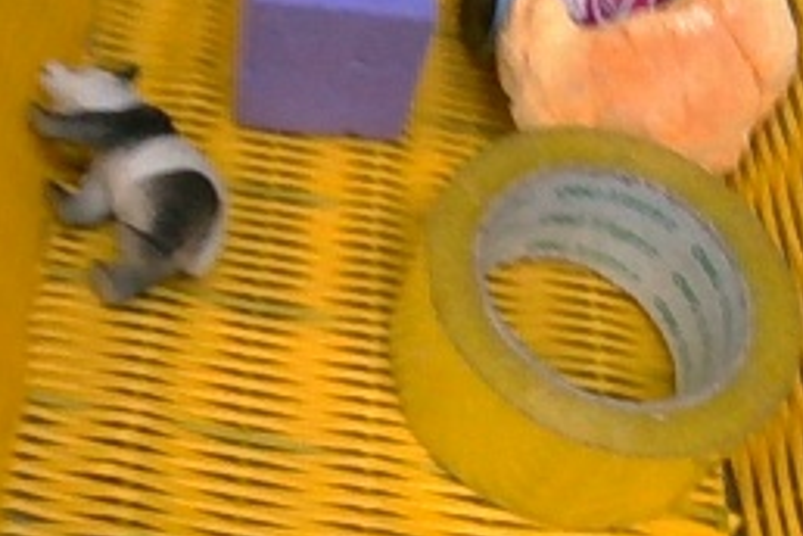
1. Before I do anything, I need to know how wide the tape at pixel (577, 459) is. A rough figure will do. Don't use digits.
Ten centimetres
